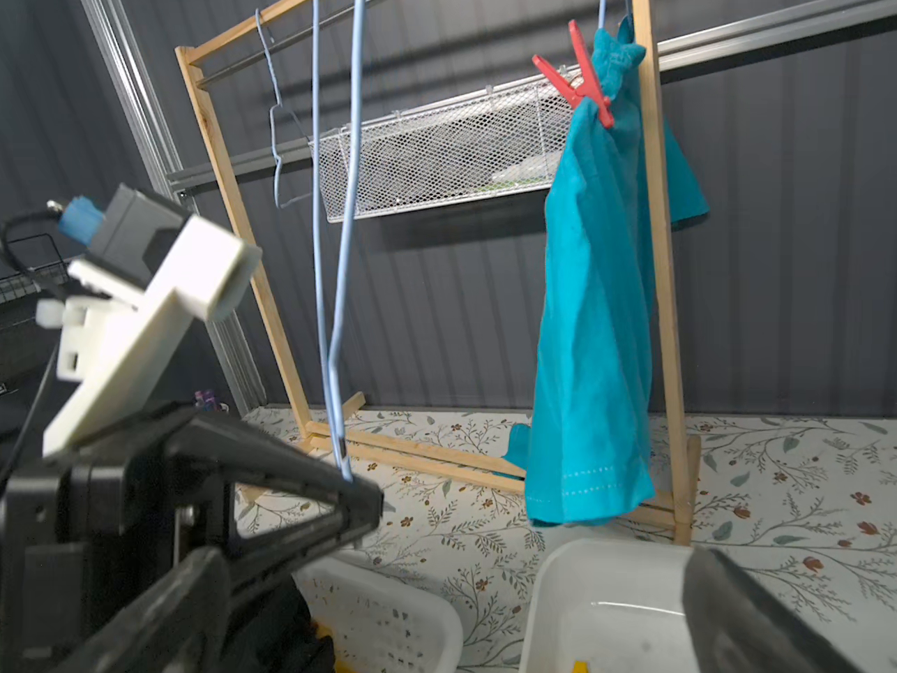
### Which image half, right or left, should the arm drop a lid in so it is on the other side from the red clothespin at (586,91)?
left

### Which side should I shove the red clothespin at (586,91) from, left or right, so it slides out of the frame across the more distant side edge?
right

